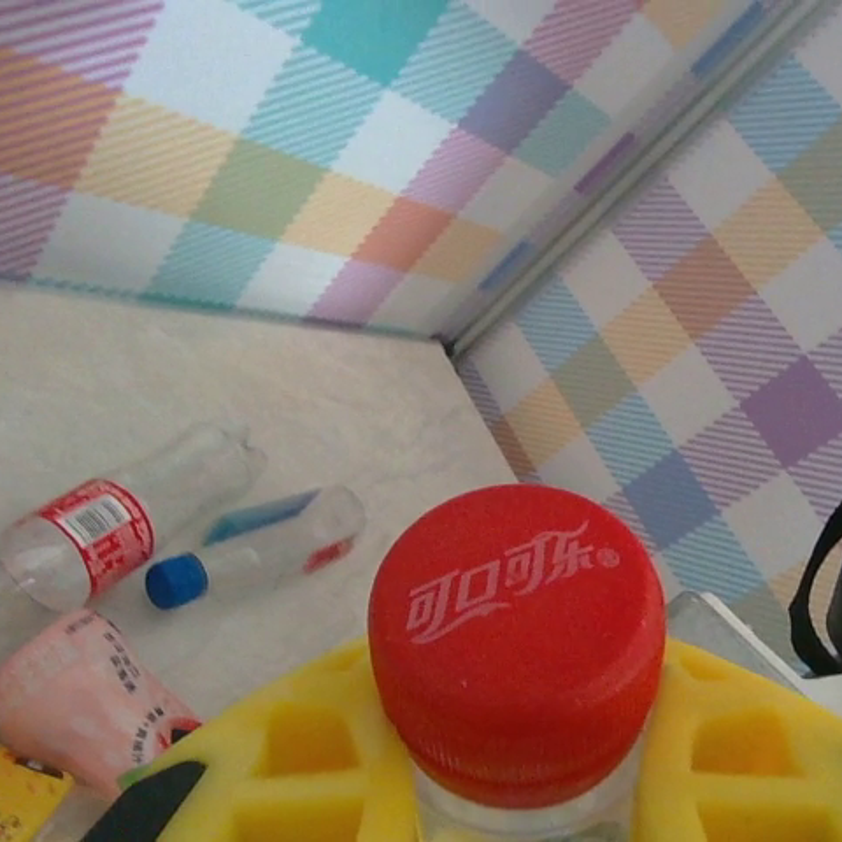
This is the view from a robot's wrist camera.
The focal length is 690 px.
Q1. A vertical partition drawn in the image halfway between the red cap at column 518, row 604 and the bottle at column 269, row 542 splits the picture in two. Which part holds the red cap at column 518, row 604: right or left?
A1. right

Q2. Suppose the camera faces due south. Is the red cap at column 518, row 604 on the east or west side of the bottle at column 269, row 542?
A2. west

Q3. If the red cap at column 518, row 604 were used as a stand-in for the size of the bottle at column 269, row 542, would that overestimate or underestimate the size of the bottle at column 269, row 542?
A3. underestimate

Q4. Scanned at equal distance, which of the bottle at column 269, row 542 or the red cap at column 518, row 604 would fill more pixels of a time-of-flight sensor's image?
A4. the bottle

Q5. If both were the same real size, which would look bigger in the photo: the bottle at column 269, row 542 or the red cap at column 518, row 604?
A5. the red cap

